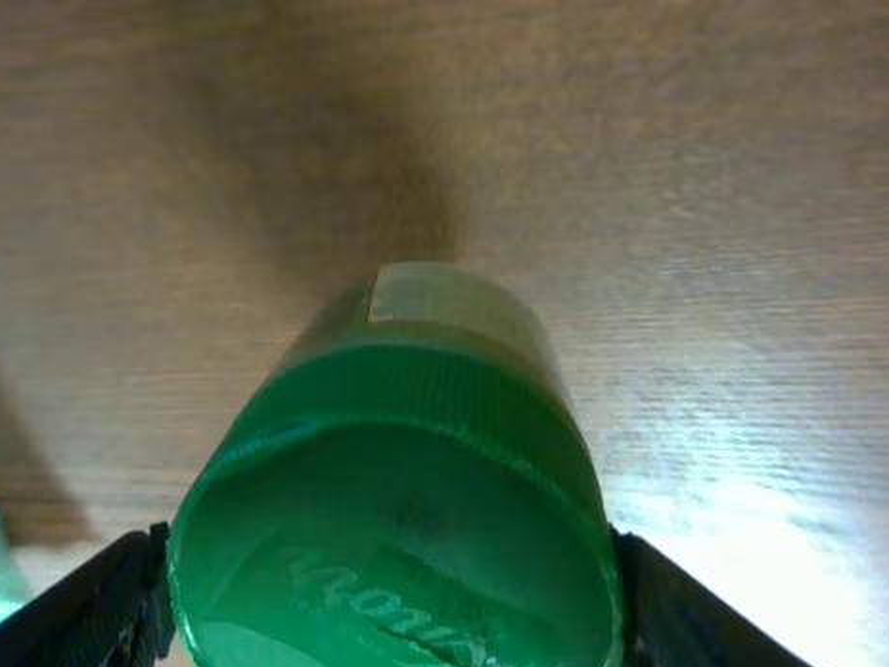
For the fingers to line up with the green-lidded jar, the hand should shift 0.003 m to the right.
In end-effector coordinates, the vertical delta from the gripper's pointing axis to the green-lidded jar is 0.014 m up.
